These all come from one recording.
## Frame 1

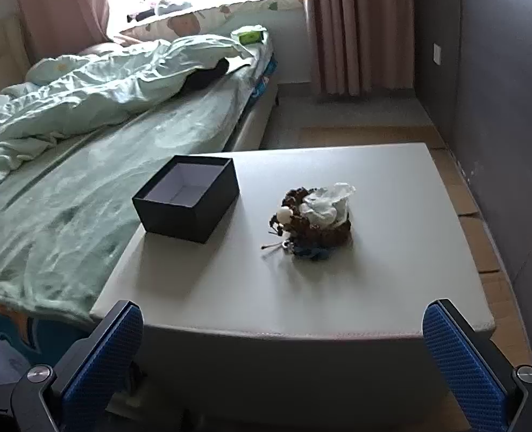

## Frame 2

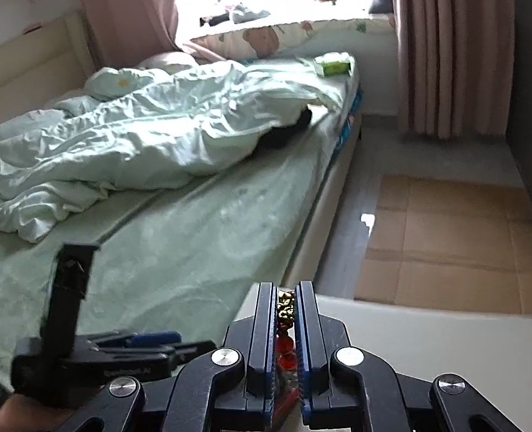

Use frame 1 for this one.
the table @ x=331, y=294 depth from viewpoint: 1.1 ft
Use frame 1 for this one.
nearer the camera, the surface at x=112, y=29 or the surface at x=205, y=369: the surface at x=205, y=369
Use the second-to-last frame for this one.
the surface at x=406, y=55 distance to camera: 5.1 ft
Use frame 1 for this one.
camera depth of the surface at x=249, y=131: 3.7 ft
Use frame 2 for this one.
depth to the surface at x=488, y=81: 4.0 ft
